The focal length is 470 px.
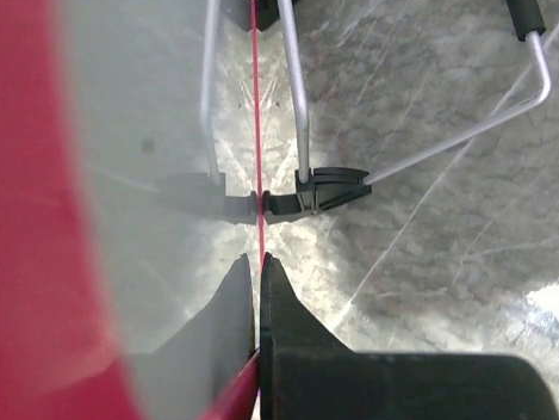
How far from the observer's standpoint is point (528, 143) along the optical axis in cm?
20.1

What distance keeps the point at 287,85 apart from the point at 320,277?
0.136m

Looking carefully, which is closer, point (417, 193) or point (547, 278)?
point (547, 278)

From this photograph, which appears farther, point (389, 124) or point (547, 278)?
point (389, 124)

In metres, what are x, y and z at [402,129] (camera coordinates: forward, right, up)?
(0.254, 0.066, 0.044)

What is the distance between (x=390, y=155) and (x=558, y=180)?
0.290 feet

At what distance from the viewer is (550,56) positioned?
19.4cm

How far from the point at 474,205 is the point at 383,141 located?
2.59 inches

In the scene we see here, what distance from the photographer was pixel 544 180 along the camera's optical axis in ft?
0.646

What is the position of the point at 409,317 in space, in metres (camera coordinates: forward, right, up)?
(0.252, 0.069, -0.058)

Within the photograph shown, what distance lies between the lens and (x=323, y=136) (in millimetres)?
303

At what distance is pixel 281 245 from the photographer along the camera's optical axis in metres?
0.339

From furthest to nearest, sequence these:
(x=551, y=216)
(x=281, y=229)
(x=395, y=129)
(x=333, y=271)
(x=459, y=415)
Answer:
(x=281, y=229) → (x=333, y=271) → (x=395, y=129) → (x=551, y=216) → (x=459, y=415)

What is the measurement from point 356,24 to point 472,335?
18.5 centimetres

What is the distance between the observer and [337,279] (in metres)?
0.294

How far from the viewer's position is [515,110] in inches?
8.10

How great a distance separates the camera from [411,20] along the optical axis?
9.75 inches

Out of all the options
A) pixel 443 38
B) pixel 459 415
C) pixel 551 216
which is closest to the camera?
pixel 459 415

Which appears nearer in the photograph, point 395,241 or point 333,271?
point 395,241

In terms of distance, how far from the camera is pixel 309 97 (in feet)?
1.027

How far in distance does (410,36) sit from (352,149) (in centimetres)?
7.1

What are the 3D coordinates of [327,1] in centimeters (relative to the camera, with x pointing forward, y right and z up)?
(29.8, 3.0, 13.4)
